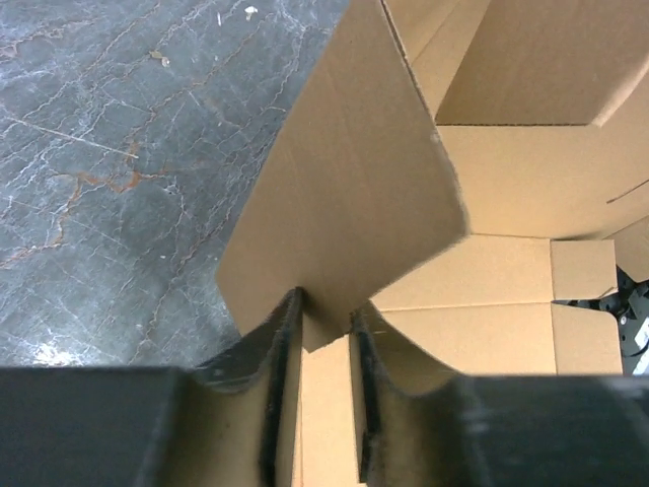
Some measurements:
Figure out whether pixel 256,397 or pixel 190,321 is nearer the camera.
Pixel 256,397
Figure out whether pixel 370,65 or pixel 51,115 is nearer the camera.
Pixel 370,65
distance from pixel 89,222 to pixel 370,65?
179 millimeters
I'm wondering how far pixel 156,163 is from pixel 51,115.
55 millimeters
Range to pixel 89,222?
207 millimeters
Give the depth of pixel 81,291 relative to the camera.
204 millimeters
